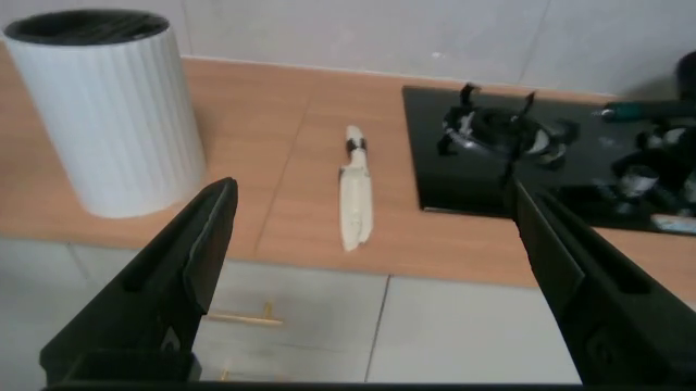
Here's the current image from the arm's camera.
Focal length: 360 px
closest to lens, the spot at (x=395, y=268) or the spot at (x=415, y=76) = The spot at (x=395, y=268)
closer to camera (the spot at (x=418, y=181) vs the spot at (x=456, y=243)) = The spot at (x=456, y=243)
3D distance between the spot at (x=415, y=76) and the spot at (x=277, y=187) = 0.554 meters
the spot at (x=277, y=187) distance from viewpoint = 0.494 meters
